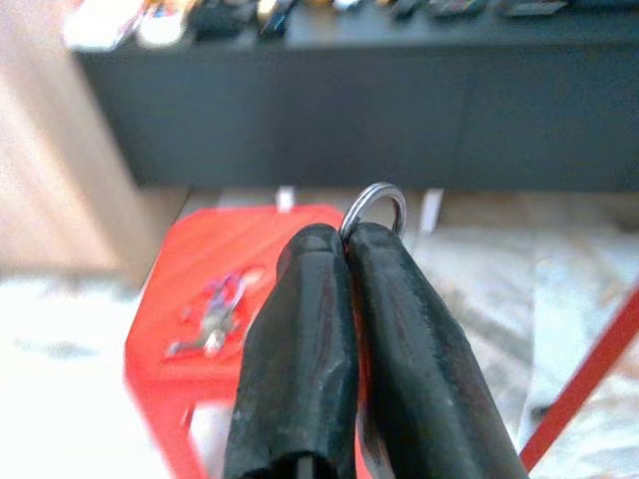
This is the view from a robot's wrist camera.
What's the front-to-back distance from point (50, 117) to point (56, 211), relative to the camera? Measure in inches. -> 4.8
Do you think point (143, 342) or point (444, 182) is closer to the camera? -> point (143, 342)
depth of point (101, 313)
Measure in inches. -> 39.6
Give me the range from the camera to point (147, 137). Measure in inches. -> 35.5
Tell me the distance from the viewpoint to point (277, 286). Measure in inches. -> 2.7
